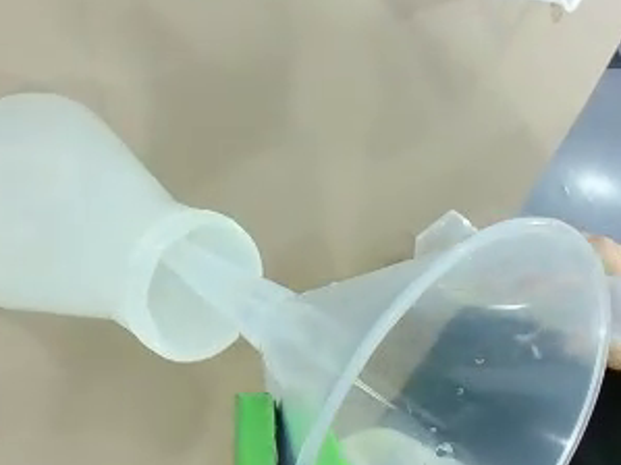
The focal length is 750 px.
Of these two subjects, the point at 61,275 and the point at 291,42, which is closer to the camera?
the point at 61,275

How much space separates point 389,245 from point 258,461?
410mm

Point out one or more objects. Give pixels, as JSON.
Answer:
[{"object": "clear funnel", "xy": [464, 370]}]

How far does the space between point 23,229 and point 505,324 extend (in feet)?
0.596

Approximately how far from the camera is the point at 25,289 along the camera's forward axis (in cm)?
29.2

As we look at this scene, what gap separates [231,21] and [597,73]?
407 mm

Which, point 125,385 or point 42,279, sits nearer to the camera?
point 42,279

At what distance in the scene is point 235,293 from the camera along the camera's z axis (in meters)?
0.209

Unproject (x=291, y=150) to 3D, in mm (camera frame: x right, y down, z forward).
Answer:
(-11, -50, 457)

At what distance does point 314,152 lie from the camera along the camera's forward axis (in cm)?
46.8

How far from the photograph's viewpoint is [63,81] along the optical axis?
1.165 feet

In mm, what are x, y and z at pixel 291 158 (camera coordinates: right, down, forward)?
(-11, -45, 458)

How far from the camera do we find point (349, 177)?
49.2cm

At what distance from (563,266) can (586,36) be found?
553 mm

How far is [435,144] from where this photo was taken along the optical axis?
0.538 meters

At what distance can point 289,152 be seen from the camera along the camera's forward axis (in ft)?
1.495

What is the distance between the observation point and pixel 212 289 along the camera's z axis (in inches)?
8.75

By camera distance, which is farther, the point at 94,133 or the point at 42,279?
the point at 94,133
